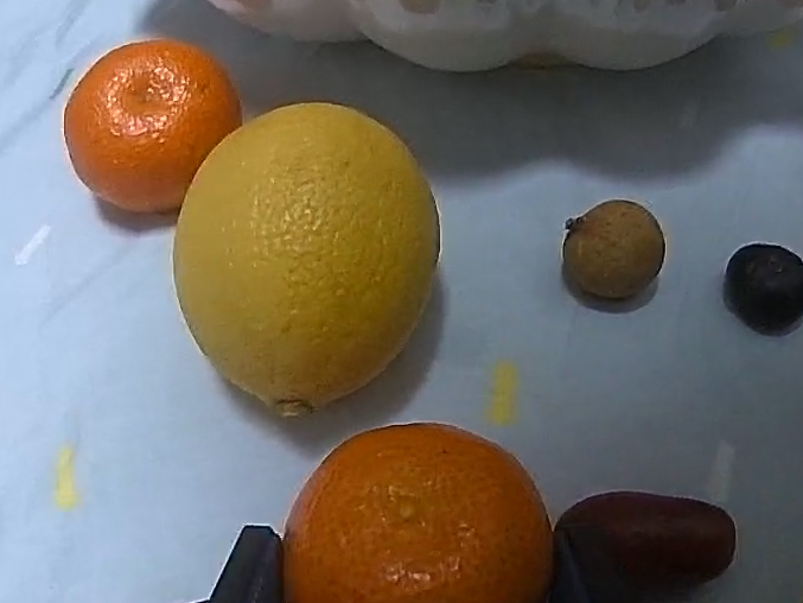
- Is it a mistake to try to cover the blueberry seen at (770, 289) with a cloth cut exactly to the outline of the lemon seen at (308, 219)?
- no
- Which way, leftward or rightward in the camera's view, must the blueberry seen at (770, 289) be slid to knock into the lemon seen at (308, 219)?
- leftward
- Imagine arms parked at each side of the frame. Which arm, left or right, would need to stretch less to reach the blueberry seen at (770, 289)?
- right
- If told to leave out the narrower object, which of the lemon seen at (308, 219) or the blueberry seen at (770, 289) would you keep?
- the lemon
